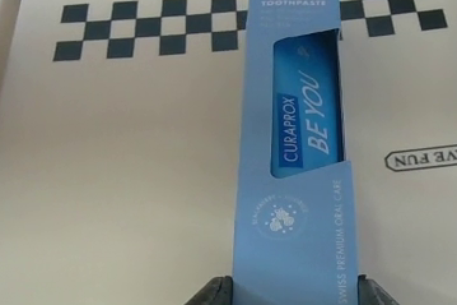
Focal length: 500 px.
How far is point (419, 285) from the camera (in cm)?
17.4
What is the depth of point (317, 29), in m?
0.183
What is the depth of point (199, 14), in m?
0.241
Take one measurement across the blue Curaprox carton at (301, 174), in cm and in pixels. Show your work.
True span: about 3.5 cm
Edges: (238, 174), (351, 174)
Apparent span = 351 - 238 = 113 px
